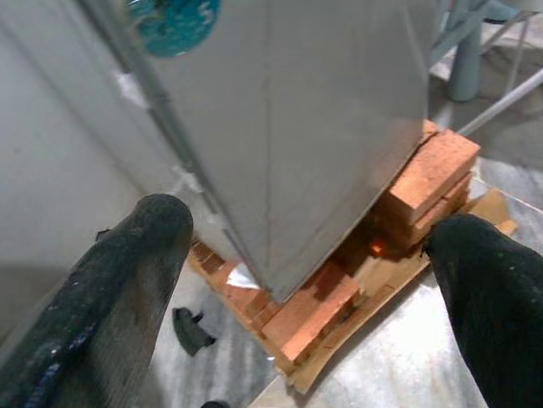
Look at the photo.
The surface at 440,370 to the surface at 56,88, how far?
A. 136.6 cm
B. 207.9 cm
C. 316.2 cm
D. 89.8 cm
D
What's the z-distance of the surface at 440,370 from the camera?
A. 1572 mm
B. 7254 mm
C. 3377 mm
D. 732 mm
D
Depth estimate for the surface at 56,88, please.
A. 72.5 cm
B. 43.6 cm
A
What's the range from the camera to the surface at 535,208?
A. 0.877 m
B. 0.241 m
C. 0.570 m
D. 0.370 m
A
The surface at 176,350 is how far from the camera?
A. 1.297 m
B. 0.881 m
B
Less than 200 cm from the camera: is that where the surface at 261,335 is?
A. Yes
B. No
A
